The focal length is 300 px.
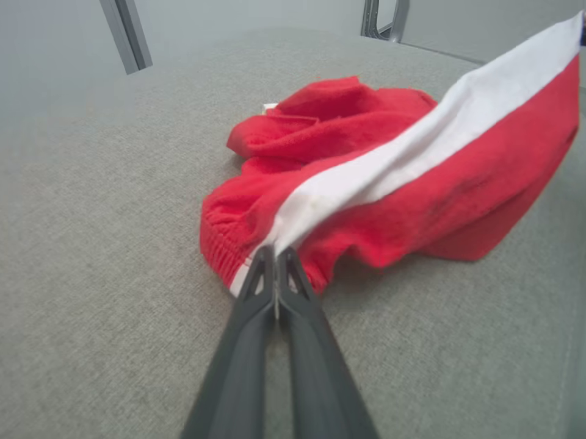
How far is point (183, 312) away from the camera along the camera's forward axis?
0.135m

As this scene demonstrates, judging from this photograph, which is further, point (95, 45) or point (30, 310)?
point (95, 45)

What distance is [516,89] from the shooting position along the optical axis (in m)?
0.147

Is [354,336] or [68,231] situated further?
[68,231]

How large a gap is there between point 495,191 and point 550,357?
0.094 metres

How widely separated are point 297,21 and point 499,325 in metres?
1.057

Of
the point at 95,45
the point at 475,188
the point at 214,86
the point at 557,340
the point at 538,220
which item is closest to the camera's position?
the point at 475,188

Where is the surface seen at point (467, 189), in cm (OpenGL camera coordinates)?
(7.2, 1.2, -12.6)

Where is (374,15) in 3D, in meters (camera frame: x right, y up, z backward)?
(0.322, 0.810, -1.212)

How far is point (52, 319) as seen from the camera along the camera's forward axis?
0.126 metres

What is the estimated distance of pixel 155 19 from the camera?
62.8 centimetres

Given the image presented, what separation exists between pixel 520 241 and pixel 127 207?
0.810 ft

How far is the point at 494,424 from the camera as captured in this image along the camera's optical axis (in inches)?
4.93

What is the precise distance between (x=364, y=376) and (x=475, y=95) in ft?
0.449

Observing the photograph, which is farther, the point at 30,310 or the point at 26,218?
the point at 26,218

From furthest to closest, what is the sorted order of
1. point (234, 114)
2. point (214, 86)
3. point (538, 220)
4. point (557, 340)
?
1. point (214, 86)
2. point (234, 114)
3. point (538, 220)
4. point (557, 340)

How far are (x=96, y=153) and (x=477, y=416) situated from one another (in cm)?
27.7

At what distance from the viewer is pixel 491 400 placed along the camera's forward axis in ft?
0.430

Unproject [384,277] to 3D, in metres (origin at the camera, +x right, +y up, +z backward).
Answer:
(0.049, -0.031, -0.162)

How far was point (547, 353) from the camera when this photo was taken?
149 mm

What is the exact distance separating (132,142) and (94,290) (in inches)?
5.11

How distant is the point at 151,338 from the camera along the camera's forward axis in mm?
126

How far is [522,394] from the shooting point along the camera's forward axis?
135mm
